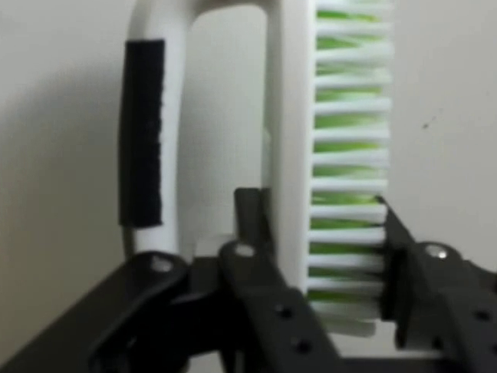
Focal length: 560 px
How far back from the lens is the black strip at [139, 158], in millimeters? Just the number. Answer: 137
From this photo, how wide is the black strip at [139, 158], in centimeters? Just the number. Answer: 1.0
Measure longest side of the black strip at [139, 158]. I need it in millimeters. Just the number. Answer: 46
